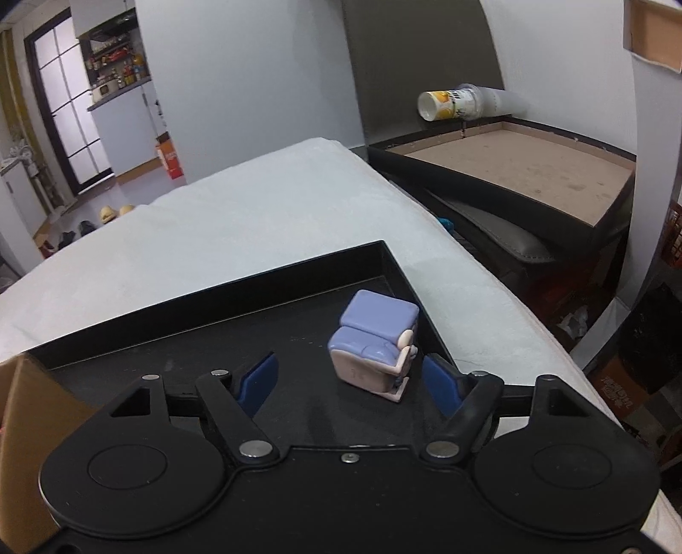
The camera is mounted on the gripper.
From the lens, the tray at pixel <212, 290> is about 21.5cm away.
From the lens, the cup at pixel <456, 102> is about 50.4cm away.
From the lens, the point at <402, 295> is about 20.8cm away.
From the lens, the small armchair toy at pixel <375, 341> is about 15.7cm away.
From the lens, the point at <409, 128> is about 56.1cm away.
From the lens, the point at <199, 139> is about 117.1cm away.
